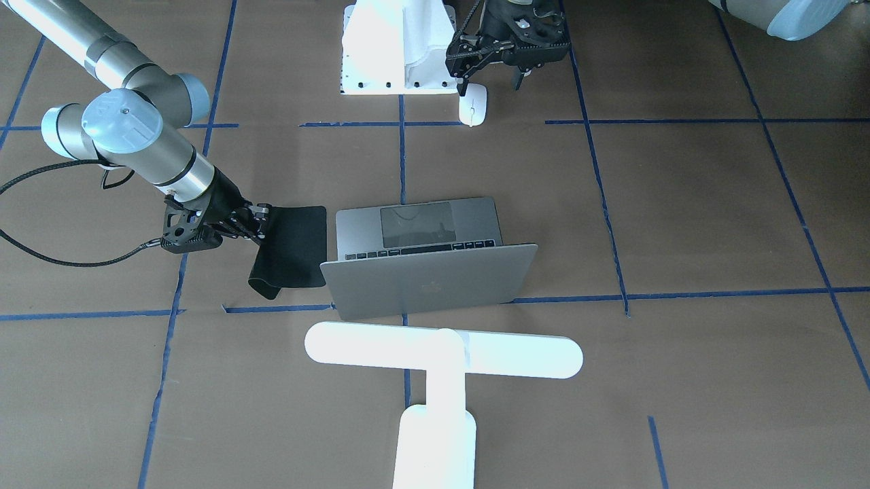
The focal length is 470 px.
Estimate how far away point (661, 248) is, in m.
0.90
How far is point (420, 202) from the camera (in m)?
0.92
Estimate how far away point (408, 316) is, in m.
0.82
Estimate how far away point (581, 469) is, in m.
0.73
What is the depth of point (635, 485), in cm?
72.6
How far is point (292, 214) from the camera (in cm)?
88.9
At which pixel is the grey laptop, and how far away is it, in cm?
(423, 259), 65.3 cm
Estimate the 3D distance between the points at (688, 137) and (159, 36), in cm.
120.4
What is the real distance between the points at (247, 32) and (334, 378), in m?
0.82
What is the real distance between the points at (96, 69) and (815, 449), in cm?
127.7
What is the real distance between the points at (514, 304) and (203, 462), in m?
0.56
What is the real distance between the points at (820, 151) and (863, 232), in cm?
19.8
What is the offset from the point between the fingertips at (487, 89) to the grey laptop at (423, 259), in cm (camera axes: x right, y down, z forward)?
-9.9, 26.5, -8.5
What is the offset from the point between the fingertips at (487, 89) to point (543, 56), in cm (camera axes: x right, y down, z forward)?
5.0, 1.4, -16.4
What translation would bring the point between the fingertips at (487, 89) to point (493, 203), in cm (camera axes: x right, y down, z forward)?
3.2, 16.1, 18.8
